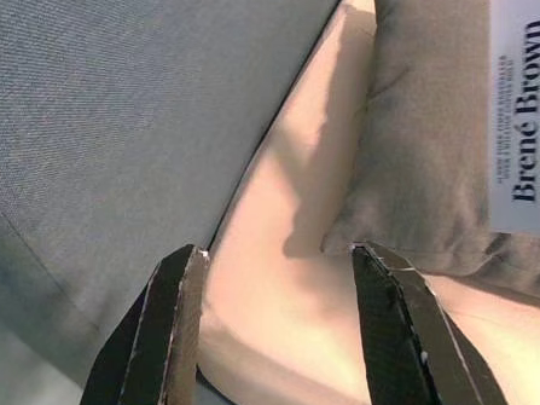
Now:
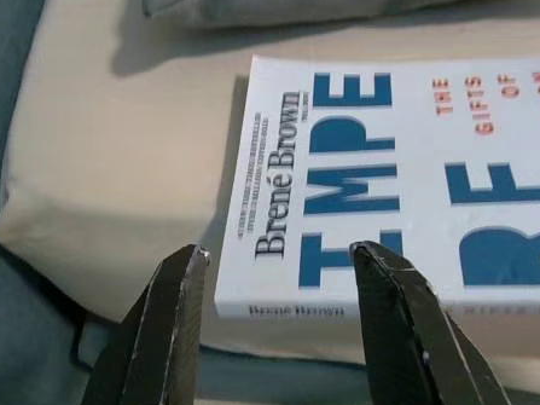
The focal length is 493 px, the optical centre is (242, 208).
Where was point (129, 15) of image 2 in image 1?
[309, 215]
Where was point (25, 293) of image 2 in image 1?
hidden
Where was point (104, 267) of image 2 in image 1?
[246, 371]
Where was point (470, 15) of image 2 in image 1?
[522, 305]
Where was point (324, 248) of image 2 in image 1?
out of view
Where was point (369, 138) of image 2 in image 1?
hidden
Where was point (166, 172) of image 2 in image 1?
[301, 336]
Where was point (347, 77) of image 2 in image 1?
hidden
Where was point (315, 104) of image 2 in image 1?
hidden
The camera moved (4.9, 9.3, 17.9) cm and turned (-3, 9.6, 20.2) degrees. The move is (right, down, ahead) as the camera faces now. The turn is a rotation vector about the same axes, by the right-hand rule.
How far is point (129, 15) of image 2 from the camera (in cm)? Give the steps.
Same point in image 1: (309, 215)
Lens distortion: small
Corrected for the turn = (309, 215) rotated by (3, -9.6, -20.2) degrees = (222, 181)
Shift in y = 181 − 15 = 166 px
Pixels from centre = 181 − 208 = -27 px
Depth = (focal length × move down − pixels from centre × move ahead) ÷ shift = (493 × 9.3 − (-27) × 17.9) ÷ 166 = (4584.9 − (-483.3)) ÷ 166 = 5068.2 ÷ 166 = 30.5 cm
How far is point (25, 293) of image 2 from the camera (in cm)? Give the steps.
Same point in image 1: hidden, so can't triangulate
Estimated depth ≈ 32.2 cm
